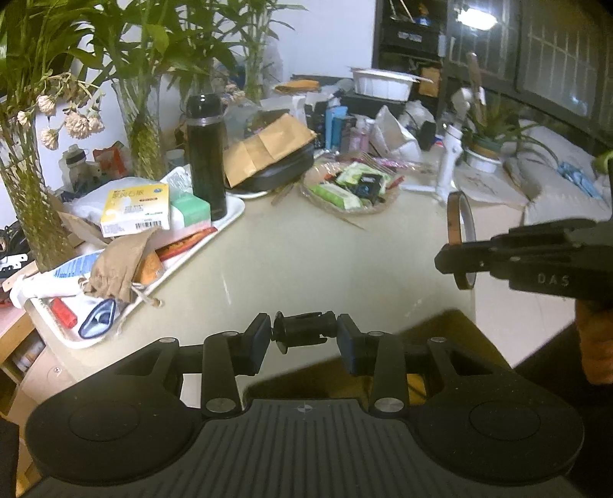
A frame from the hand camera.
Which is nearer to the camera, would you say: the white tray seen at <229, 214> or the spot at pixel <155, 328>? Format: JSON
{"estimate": "spot at pixel <155, 328>"}
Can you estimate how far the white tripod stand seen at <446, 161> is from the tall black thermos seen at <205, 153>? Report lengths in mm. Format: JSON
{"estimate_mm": 530}
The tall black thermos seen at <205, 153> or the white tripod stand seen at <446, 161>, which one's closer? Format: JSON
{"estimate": "tall black thermos"}
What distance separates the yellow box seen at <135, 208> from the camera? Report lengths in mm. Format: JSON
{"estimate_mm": 376}
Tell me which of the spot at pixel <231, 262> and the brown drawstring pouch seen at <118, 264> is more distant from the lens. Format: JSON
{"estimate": "spot at pixel <231, 262>"}
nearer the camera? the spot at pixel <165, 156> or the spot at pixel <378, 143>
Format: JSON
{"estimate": "spot at pixel <165, 156>"}
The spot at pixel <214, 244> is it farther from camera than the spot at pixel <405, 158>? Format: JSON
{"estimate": false}
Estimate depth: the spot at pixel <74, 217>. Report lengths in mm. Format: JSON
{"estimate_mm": 352}
